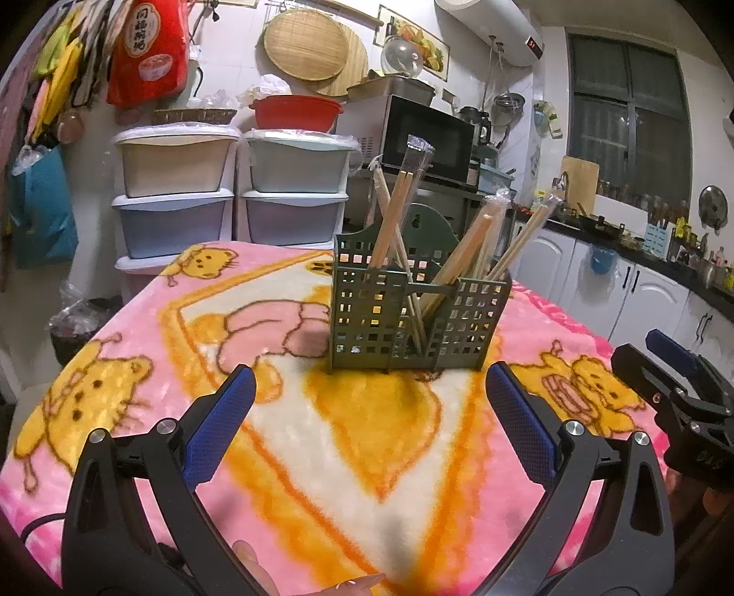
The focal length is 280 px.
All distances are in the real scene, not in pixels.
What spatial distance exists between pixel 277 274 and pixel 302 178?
1.246ft

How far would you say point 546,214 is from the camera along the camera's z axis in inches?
9.15

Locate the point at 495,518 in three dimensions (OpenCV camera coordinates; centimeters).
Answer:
(8.6, 15.1, 12.8)

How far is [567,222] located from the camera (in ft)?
5.203

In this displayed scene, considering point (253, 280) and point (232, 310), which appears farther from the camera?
point (253, 280)

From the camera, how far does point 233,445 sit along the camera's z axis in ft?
0.549

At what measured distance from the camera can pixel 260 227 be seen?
29.67 inches

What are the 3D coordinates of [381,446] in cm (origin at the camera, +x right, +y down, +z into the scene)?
(1.1, 11.6, 19.0)

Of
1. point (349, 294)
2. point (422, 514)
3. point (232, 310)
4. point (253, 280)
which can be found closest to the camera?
point (422, 514)

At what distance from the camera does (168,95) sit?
525 mm

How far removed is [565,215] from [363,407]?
6.787 ft

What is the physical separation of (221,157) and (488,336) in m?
0.734

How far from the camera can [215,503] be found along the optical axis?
0.394 ft

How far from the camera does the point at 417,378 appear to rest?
0.272 m

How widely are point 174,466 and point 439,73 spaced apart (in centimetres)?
186.1

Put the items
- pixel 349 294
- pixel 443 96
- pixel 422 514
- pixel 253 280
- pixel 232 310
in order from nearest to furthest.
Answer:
1. pixel 422 514
2. pixel 349 294
3. pixel 232 310
4. pixel 253 280
5. pixel 443 96

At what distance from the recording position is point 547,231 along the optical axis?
1.411 metres

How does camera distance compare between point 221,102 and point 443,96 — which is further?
point 443,96

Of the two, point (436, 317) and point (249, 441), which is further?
point (436, 317)

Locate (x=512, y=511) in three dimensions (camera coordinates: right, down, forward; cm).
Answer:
(10.2, 15.2, 13.2)

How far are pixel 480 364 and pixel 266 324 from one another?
10.05 inches

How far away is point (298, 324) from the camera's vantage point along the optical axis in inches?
13.39

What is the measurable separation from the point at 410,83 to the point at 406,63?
442mm
